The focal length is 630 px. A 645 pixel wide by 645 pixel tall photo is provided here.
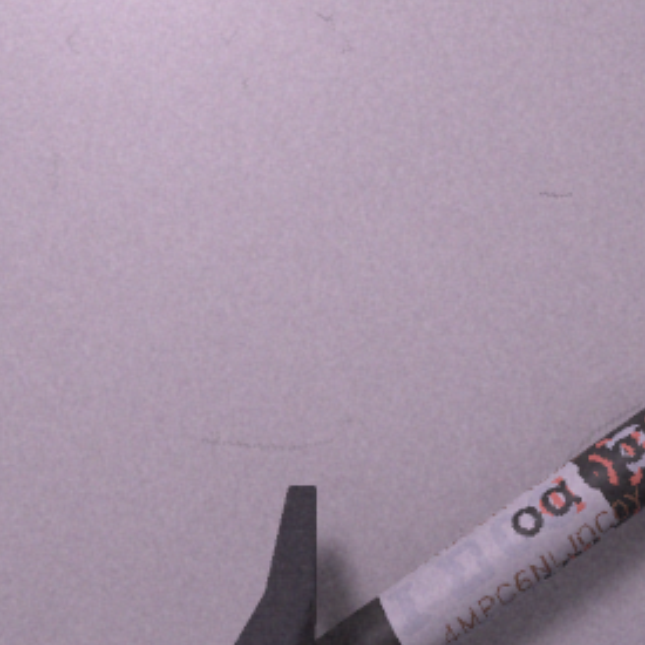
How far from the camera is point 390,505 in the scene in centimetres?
12.5

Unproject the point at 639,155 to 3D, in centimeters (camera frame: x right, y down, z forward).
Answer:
(6.6, -3.5, 12.7)

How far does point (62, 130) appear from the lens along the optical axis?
0.405 feet

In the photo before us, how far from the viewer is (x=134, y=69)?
4.88 inches

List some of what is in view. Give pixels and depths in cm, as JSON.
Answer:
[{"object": "marker", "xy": [531, 540], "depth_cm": 11.4}]

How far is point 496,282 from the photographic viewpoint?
4.97 inches

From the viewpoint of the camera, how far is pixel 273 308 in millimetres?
125

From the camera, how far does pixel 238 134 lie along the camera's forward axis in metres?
0.125

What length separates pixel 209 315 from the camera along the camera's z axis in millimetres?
124

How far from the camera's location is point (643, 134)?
12.7 centimetres
